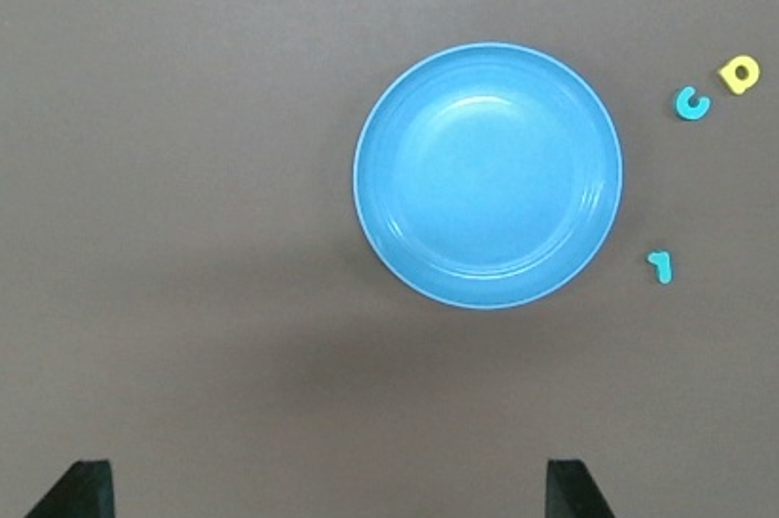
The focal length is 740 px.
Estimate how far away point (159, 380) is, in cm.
59.0
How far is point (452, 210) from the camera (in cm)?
56.1
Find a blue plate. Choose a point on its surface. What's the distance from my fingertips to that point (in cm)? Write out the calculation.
Where the fingertips would meet: at (332, 476), depth ≈ 16.4 cm
Blue plate: at (488, 180), depth ≈ 55.9 cm
Ahead = object depth - fingertip depth = 55.9 - 16.4 = 39.5 cm
Right of the fingertips ≈ 9.4 cm
Down from the fingertips ≈ -7.6 cm
Distance = sqrt(ahead^2 + right^2 + down^2) = sqrt(39.5^2 + 9.4^2 + (-7.6)^2) = 41.3 cm
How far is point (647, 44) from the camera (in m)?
0.55
